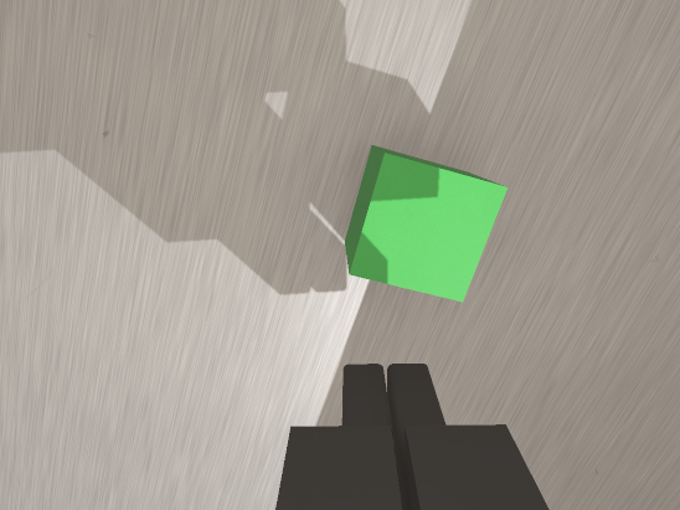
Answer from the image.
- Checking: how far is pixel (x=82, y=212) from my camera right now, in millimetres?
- 140 mm.
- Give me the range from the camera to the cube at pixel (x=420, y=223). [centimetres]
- 11.0 cm.
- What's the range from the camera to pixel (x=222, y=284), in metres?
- 0.149 m.
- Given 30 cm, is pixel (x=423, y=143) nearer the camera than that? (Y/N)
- Y.
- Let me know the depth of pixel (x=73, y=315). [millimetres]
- 151 mm.
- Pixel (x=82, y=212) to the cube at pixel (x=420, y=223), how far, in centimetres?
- 10.9 cm.
